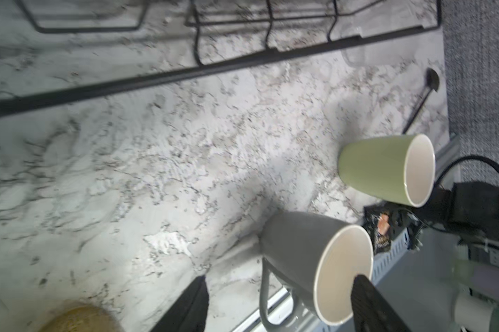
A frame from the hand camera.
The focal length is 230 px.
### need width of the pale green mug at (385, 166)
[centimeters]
around 7.5 cm

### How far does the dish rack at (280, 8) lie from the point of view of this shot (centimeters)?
around 26.3 cm

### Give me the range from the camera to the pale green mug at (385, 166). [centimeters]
around 27.5 cm

